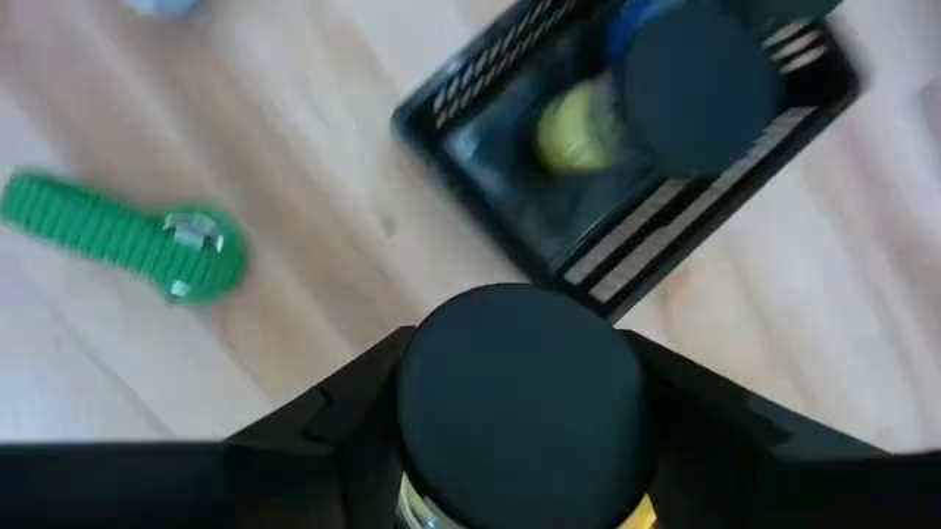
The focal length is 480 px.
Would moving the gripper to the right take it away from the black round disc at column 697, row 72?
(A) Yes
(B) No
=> B
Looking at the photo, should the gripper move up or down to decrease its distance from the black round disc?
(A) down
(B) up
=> B
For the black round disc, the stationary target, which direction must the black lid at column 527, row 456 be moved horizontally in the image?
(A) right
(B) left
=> A
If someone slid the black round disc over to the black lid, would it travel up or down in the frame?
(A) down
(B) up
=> A
